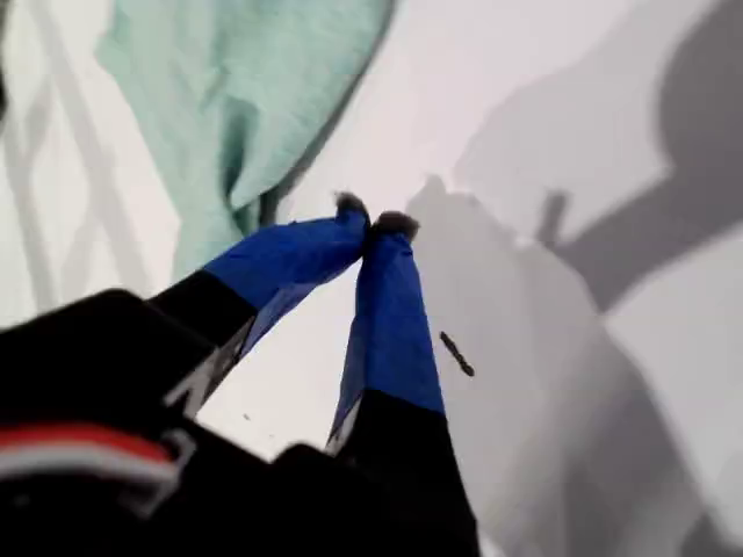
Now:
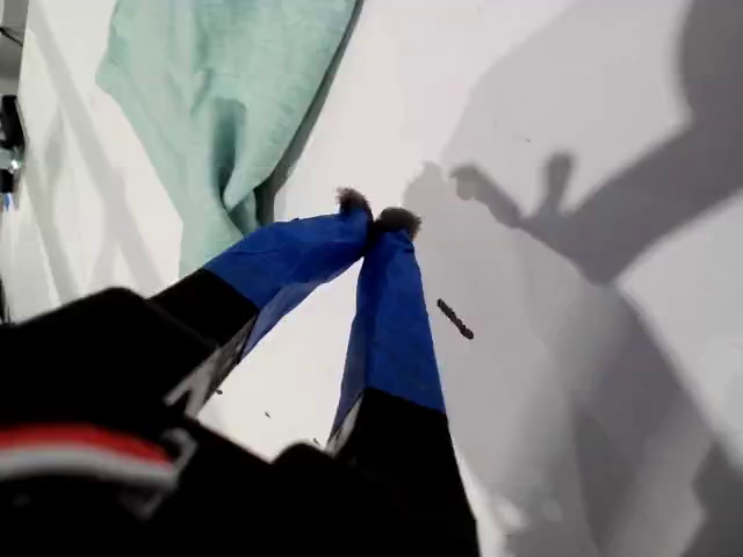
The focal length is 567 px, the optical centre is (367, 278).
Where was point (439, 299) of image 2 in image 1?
[442, 332]
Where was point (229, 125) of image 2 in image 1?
[240, 126]
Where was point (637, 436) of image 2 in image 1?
[629, 496]
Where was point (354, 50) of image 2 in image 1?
[379, 72]
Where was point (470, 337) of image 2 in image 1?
[471, 374]
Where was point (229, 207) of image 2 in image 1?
[234, 208]
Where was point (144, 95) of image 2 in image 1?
[146, 77]
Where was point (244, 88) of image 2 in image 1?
[259, 92]
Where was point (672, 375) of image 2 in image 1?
[670, 442]
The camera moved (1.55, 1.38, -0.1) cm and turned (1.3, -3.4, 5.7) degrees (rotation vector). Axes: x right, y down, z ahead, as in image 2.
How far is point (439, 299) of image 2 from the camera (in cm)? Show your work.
Same point in image 1: (442, 332)
Lens distortion: small
With the camera's turn undone = (442, 332) rotated by (-1.3, 3.4, -5.7) degrees = (482, 336)
Shift in x = 482 − 439 = 43 px
Pixels from centre = 482 − 367 = 115 px
Depth = (focal length × move right − pixels from centre × move ahead) ÷ shift = (567 × 1.55 − 115 × (-0.1)) ÷ 43 = (878.85 − (-11.5)) ÷ 43 = 890.35 ÷ 43 = 20.7 cm
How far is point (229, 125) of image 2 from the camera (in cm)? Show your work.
Same point in image 1: (240, 126)
Lens distortion: small
With the camera's turn undone = (240, 126) rotated by (-1.3, 3.4, -5.7) degrees = (262, 153)
Shift in x = 262 − 229 = 33 px
Pixels from centre = 262 − 367 = -105 px
Depth = (focal length × move right − pixels from centre × move ahead) ÷ shift = (567 × 1.55 − (-105) × (-0.1)) ÷ 33 = (878.85 − 10.5) ÷ 33 = 868.35 ÷ 33 = 26.3 cm
